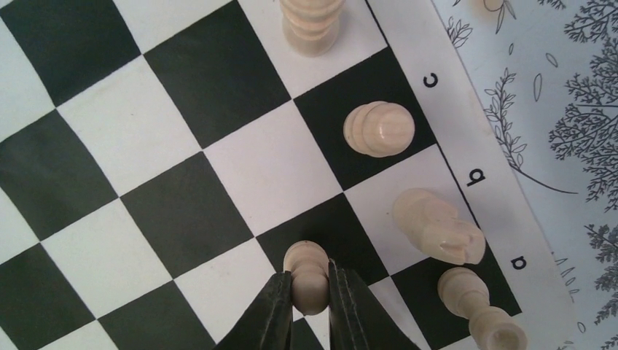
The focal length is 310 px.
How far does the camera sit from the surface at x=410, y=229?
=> About 3.7 inches.
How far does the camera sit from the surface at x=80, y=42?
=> About 4.2 inches.
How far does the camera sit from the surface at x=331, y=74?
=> About 4.2 inches.
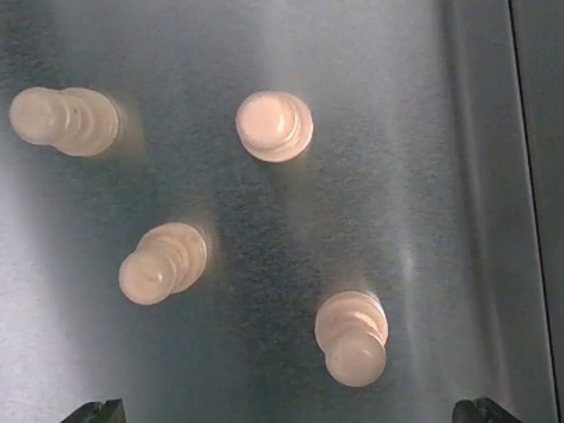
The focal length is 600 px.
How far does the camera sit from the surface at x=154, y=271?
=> About 4.6 inches.
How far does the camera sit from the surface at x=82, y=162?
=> About 5.8 inches.
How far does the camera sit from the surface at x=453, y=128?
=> About 5.4 inches.
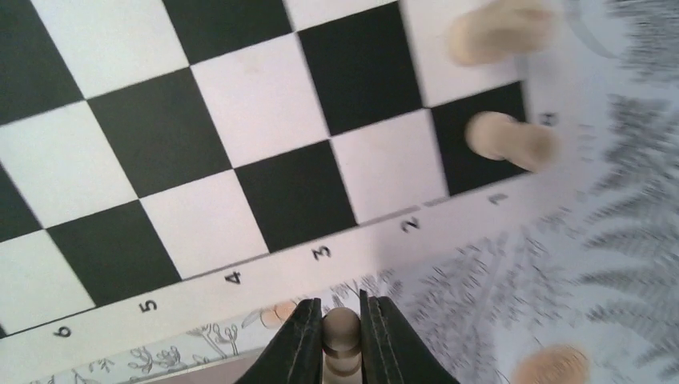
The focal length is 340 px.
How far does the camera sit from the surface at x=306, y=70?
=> About 4.6 inches.
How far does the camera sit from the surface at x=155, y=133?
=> About 4.7 inches.
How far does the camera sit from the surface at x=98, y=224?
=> About 5.0 inches.
